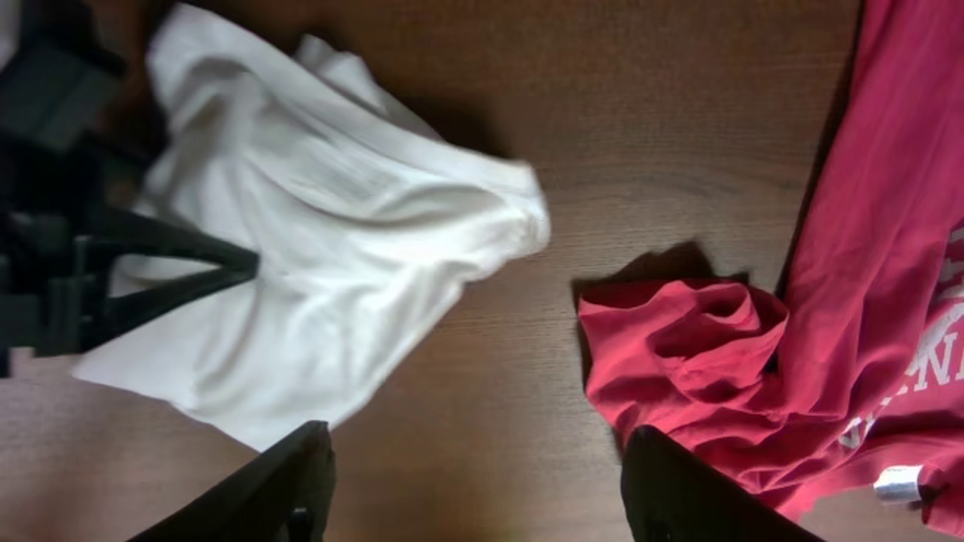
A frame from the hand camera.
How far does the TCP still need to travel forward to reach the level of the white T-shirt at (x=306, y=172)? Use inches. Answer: 6.1 inches along the approach axis.
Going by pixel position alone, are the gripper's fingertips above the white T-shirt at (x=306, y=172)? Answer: No.
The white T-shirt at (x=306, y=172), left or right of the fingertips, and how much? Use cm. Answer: For the white T-shirt at (x=306, y=172): 8.1 centimetres to the left.
